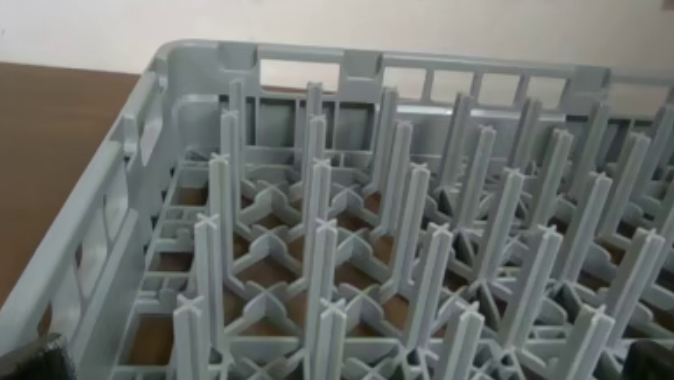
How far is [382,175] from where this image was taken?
44.7 cm

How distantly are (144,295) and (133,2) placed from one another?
37.1cm

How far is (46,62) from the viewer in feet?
2.002

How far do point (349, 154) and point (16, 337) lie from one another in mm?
315

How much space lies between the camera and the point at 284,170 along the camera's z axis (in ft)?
1.447

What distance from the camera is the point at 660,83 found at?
472 millimetres

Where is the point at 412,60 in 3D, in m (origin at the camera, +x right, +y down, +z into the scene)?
(0.060, -0.104, 0.450)

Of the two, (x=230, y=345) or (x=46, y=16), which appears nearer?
(x=230, y=345)

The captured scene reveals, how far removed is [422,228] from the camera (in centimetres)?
41.5

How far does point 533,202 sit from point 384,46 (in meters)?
0.267

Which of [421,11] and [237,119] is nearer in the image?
[237,119]

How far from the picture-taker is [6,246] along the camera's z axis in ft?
1.212

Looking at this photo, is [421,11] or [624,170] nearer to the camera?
[624,170]

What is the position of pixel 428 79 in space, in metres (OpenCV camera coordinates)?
(0.074, -0.090, 0.458)

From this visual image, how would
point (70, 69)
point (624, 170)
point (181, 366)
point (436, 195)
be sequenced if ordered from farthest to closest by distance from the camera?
point (70, 69) → point (436, 195) → point (624, 170) → point (181, 366)

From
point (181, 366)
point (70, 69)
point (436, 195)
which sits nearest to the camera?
point (181, 366)

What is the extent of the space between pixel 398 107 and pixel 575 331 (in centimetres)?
25.4

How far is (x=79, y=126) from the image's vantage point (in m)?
0.506

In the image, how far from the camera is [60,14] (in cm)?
58.3

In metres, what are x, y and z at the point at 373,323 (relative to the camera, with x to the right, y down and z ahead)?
(0.020, 0.073, 0.317)

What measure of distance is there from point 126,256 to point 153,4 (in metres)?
0.368

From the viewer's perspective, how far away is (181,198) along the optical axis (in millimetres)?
418

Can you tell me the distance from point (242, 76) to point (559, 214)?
0.861 feet
